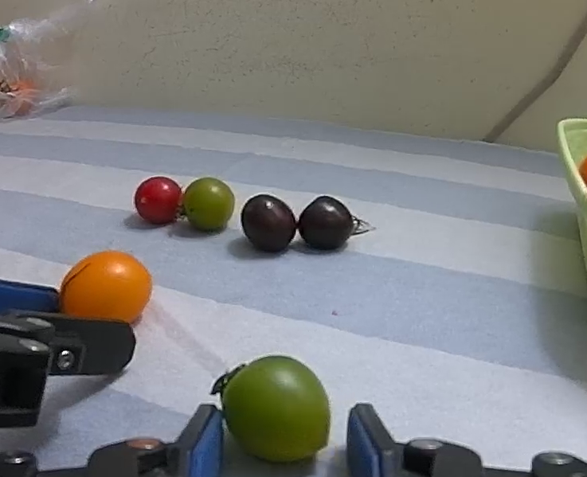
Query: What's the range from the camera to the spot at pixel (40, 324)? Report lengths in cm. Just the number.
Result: 15
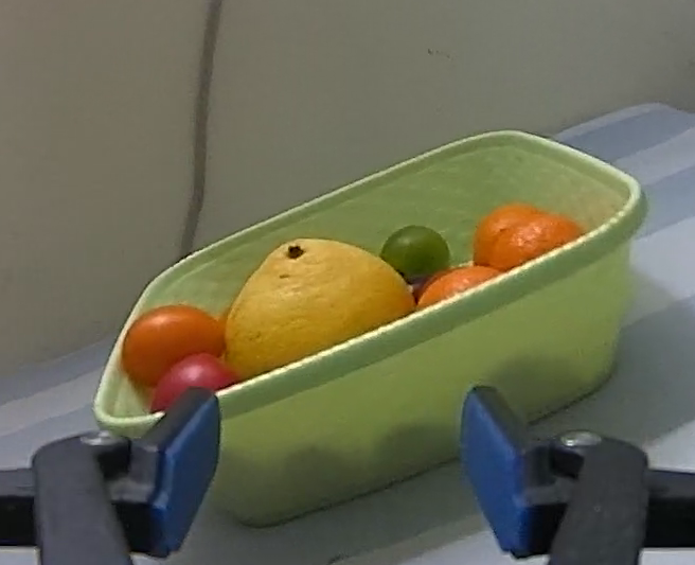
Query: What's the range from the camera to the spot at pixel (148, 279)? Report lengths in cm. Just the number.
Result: 52
